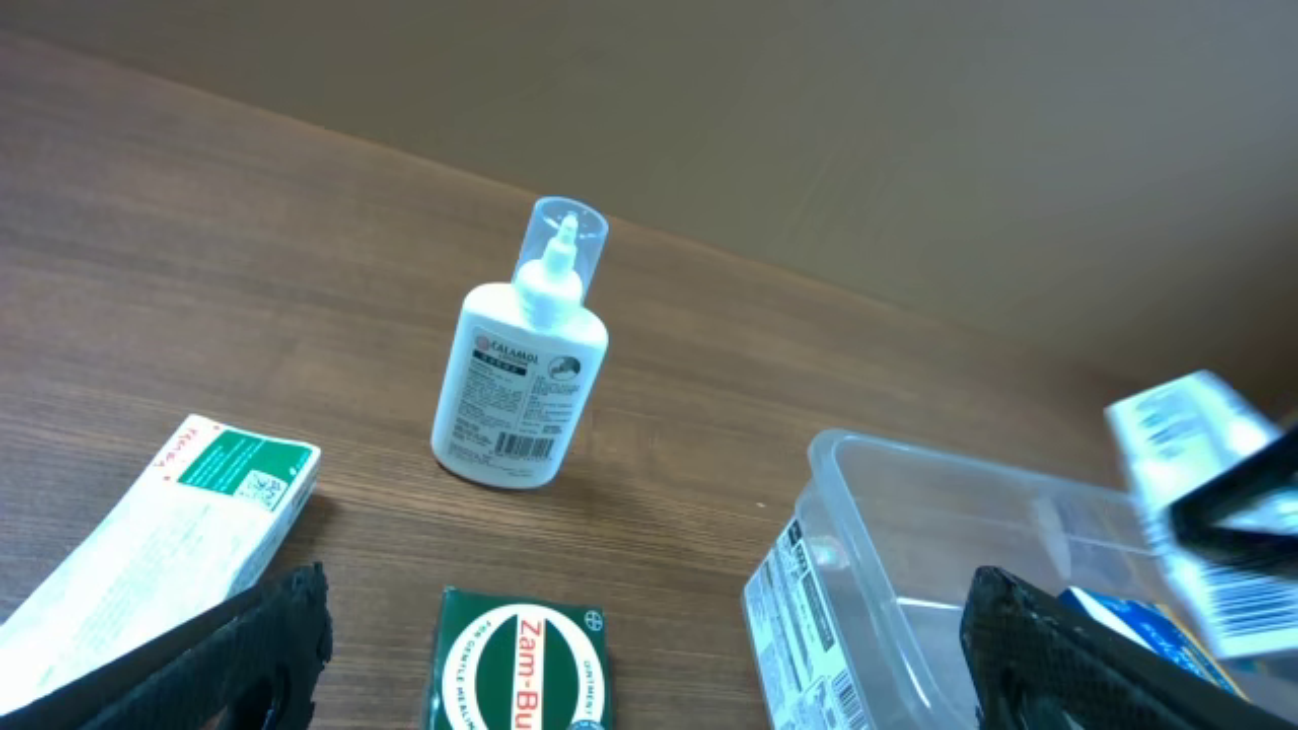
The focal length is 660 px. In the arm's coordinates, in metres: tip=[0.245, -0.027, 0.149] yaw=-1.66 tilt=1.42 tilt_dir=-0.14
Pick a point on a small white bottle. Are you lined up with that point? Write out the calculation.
Small white bottle: pixel (530, 345)
Going straight down, the gripper lands: below the image
Offset right in the image ~ -0.023 m
Offset up in the image ~ 0.162 m
Image right, in the arm's axes = (cos(yaw), sin(yaw)) = (cos(-1.66), sin(-1.66)) = (-0.089, -0.996)
Image up, in the arm's axes = (-sin(yaw), cos(yaw)) = (0.996, -0.089)
Move = offset right * image right + offset up * image up = -0.023 * (-0.089, -0.996) + 0.162 * (0.996, -0.089) = (0.163, 0.008) m
Goal = tip + move = (0.245, -0.027) + (0.163, 0.008) = (0.408, -0.019) m
Length of the move = sqrt(0.163**2 + 0.008**2) = 0.163 m
Lined up (within 0.02 m)? 0.163 >= 0.02, so no
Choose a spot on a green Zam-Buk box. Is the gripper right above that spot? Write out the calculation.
Green Zam-Buk box: pixel (520, 662)
Going straight down, the gripper lands: below the image
Offset right in the image ~ 0.004 m
Offset up in the image ~ 0.066 m
Image right, in the arm's axes = (cos(yaw), sin(yaw)) = (cos(-1.66), sin(-1.66)) = (-0.089, -0.996)
Image up, in the arm's axes = (-sin(yaw), cos(yaw)) = (0.996, -0.089)
Move = offset right * image right + offset up * image up = 0.004 * (-0.089, -0.996) + 0.066 * (0.996, -0.089) = (0.065, -0.010) m
Goal = tip + move = (0.245, -0.027) + (0.065, -0.010) = (0.310, -0.037) m
Length of the move = sqrt(0.065**2 + (-0.010)**2) = 0.066 m
Lined up (within 0.02 m)? 0.066 >= 0.02, so no
